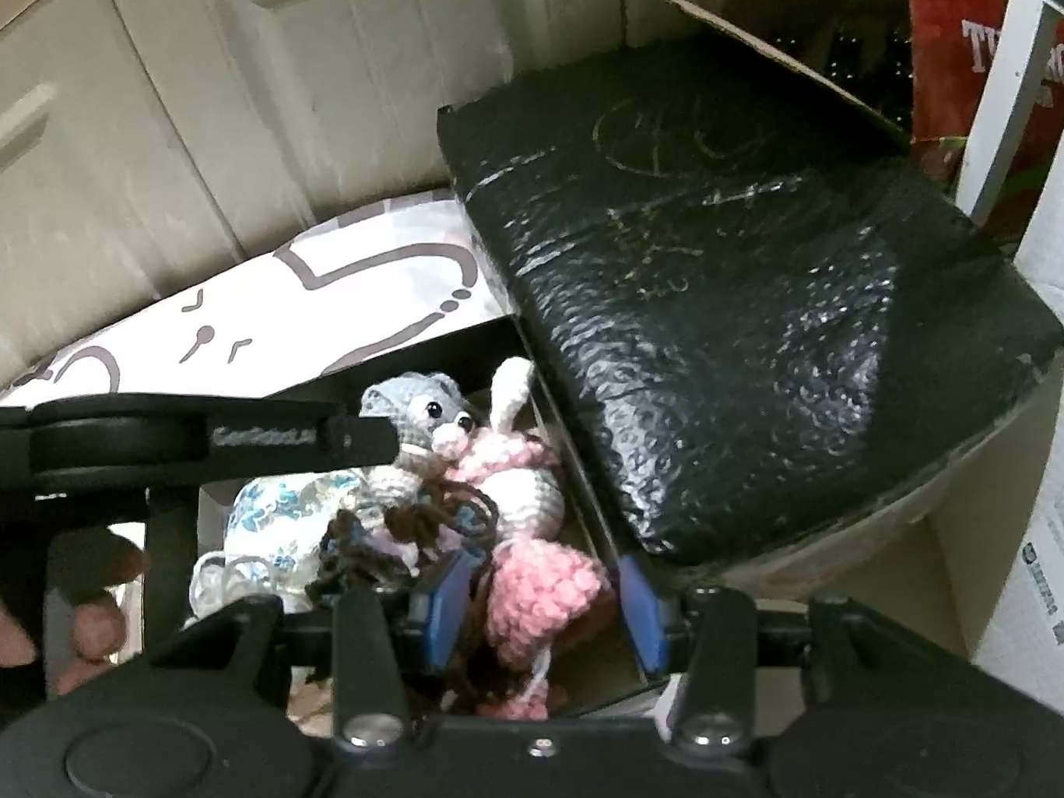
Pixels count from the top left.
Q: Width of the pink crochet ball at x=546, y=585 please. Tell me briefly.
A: Around 45 millimeters across.
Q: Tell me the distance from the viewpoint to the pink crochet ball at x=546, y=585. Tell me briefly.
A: About 196 millimeters from the camera.
